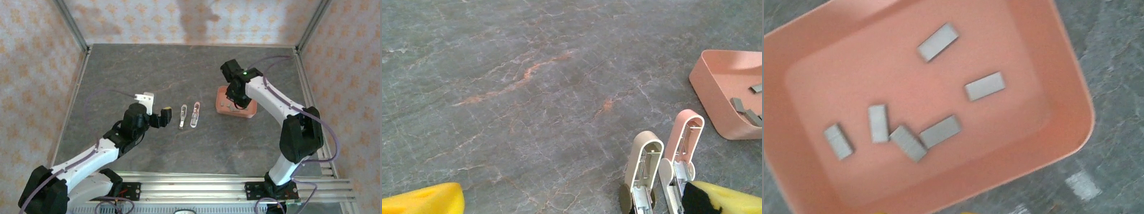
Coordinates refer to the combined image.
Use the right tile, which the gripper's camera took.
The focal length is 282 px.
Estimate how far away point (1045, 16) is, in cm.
15.3
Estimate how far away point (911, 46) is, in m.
0.195
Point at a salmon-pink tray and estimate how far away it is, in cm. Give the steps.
Pixel: (769, 137)
Edges: (764, 155), (1062, 25)
Size in the image = √((1062 − 764)² + (155 − 25)²) = 325 px
Real size ≈ 18.2 cm
Depth = focal length × real size ÷ size in the image = 282 × 18.2 ÷ 325 = 15.8 cm
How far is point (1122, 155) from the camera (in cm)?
19.4
